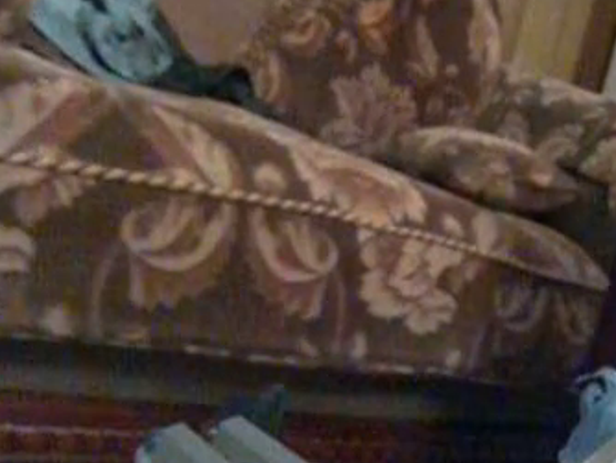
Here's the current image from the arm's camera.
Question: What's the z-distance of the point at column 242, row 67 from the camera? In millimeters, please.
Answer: 1462

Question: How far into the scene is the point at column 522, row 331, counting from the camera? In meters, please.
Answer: 1.047

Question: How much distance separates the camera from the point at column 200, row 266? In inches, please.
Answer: 31.1

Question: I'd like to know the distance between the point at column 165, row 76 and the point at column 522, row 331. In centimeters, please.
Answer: 84.4

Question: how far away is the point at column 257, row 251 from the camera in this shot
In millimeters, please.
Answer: 819

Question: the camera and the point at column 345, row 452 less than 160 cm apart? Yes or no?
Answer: Yes

